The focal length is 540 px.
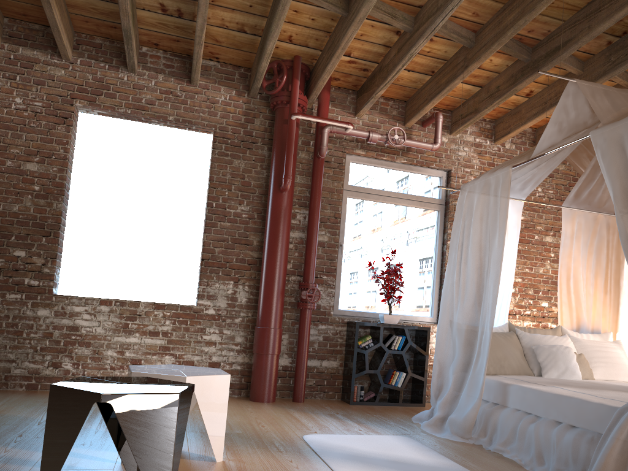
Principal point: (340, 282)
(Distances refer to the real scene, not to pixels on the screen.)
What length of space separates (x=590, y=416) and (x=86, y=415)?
8.80ft

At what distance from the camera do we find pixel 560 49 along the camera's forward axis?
454cm

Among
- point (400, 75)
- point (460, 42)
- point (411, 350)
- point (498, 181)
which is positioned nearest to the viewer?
point (498, 181)

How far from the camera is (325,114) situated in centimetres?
560

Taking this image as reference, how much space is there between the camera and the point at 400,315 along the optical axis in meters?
6.09

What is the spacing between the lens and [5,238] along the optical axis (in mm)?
4887

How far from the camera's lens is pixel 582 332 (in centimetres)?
516

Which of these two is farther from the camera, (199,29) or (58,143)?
(58,143)

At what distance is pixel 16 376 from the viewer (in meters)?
4.87

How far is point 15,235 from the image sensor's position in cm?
491

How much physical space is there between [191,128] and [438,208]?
287 cm

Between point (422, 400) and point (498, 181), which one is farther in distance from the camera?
point (422, 400)

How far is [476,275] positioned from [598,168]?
5.07 ft

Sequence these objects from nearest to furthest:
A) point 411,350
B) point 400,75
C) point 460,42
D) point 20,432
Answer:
point 20,432 < point 460,42 < point 400,75 < point 411,350

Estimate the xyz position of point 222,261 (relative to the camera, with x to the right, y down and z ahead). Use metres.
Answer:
(-1.19, -0.21, 5.47)

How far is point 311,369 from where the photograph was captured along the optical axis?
5.68m

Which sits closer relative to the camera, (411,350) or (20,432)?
(20,432)

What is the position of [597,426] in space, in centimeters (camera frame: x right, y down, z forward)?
(148, 83, 311)

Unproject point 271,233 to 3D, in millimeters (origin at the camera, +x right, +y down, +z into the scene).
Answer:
(-688, -482, 5332)

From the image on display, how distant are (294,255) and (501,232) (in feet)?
7.62

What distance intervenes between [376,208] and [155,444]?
170 inches

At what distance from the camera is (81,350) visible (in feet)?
16.5

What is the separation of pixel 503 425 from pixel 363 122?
3.64 m
